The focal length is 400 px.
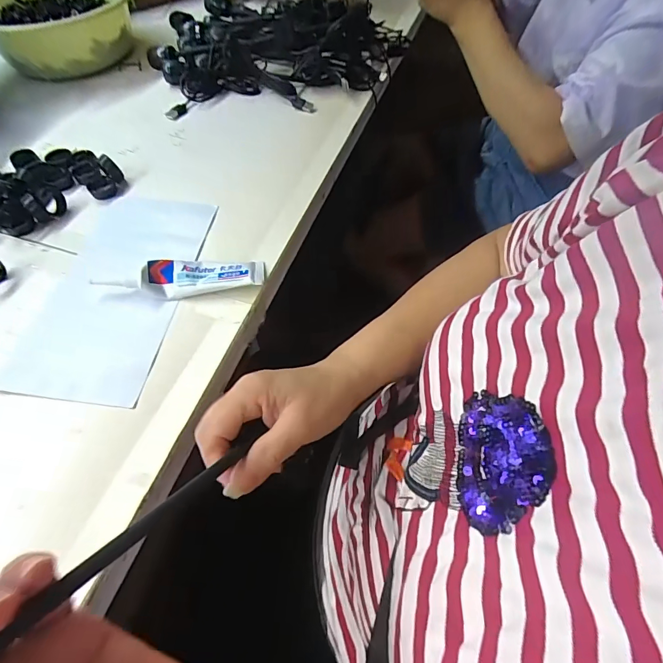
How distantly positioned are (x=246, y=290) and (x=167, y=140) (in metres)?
0.269

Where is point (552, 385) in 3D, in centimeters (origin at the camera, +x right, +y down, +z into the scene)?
(10.4, 2.5, 18.9)

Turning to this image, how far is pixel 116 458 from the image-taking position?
0.287 meters

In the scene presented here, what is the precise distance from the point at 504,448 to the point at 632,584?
0.250 ft

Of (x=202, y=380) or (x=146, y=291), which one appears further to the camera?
(x=146, y=291)

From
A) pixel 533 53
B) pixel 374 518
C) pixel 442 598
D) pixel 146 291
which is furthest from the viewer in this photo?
pixel 533 53

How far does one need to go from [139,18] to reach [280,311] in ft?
1.824

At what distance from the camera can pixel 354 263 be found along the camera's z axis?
770 millimetres

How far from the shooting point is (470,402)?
0.746 feet

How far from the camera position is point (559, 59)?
58.3cm

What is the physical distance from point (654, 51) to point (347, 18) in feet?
1.191

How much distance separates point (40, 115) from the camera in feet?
1.755

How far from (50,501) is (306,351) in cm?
50.4

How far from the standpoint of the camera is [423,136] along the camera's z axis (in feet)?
2.760

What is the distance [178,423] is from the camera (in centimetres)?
30.4

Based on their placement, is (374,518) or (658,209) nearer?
(658,209)

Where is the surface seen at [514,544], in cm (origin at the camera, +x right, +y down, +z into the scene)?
(7.8, 9.1, 17.1)

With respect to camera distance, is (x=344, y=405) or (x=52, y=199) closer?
(x=344, y=405)

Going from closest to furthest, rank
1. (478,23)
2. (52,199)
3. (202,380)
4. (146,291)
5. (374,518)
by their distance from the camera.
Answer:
(374,518) < (202,380) < (146,291) < (52,199) < (478,23)

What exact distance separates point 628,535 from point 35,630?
0.208 meters

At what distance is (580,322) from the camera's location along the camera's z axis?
7.54 inches

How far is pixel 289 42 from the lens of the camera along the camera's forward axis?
555mm

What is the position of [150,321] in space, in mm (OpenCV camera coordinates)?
(-162, -9, 357)
